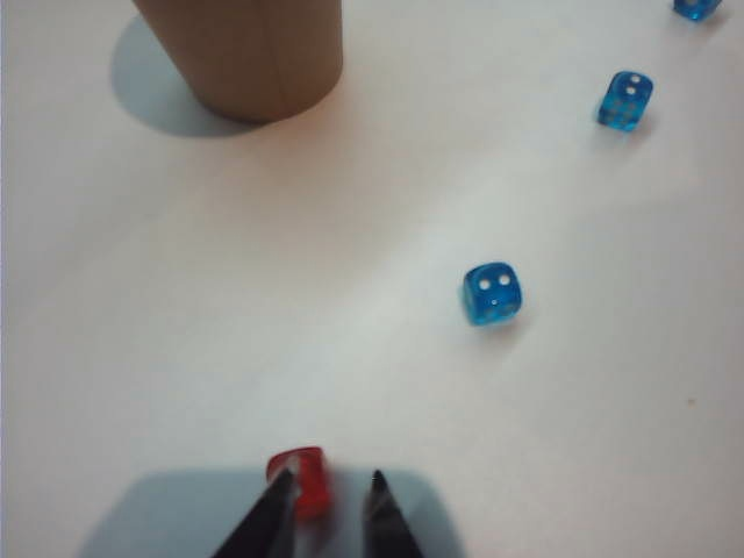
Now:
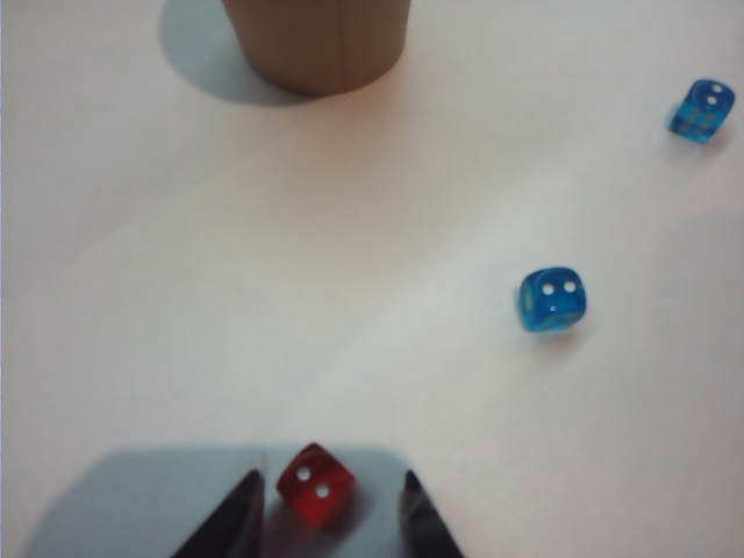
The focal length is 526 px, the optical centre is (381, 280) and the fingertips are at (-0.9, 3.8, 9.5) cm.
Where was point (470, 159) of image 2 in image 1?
[411, 168]
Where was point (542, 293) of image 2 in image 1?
[480, 288]
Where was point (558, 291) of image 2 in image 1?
[494, 285]
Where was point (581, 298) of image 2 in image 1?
[517, 290]
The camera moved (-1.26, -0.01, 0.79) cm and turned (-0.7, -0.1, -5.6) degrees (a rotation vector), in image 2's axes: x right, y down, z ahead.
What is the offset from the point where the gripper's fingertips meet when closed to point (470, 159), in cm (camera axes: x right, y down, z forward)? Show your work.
In image 1: (411, 168)
Lens distortion: small
With the camera's turn undone = (411, 168) rotated by (0.7, 0.1, 5.6) degrees = (423, 165)
Disparity in x = 423 − 470 = -47 px
Pixels from centre = 423 − 381 = 42 px
Depth = (focal length × move right − pixels from centre × move ahead) ÷ disparity = (526 × (-1.26) − 42 × 0.79) ÷ (-47) = (-662.76 − 33.18) ÷ (-47) = -695.94 ÷ (-47) = 14.8 cm
Right of the camera = (x − centre x) × depth ÷ focal length = (470 − 381) × 14.8 ÷ 526 = 2.5 cm
Down from the camera = (y − centre y) × depth ÷ focal length = (159 − 280) × 14.8 ÷ 526 = -3.4 cm
Offset = (right, down, depth) − fingertips = (2.5, -3.4, 14.8) − (-0.9, 3.8, 9.5) = (3.4, -7.2, 5.3) cm
Would the fingertips close on that exact spot? no
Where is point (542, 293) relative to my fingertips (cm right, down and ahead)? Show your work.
In image 1: (480, 288)
Lens distortion: small
With the camera's turn undone = (480, 288) rotated by (0.7, 0.1, 5.6) degrees = (480, 291)
Disparity in x = 480 − 542 = -62 px
Pixels from centre = 480 − 381 = 99 px
Depth = (focal length × move right − pixels from centre × move ahead) ÷ disparity = (526 × (-1.26) − 99 × 0.79) ÷ (-62) = (-662.76 − 78.21) ÷ (-62) = -740.97 ÷ (-62) = 12.0 cm
Right of the camera = (x − centre x) × depth ÷ focal length = (542 − 381) × 12.0 ÷ 526 = 3.7 cm
Down from the camera = (y − centre y) × depth ÷ focal length = (293 − 280) × 12.0 ÷ 526 = 0.3 cm
Offset = (right, down, depth) − fingertips = (3.7, 0.3, 12.0) − (-0.9, 3.8, 9.5) = (4.6, -3.5, 2.5) cm
Would the fingertips close on that exact spot? no
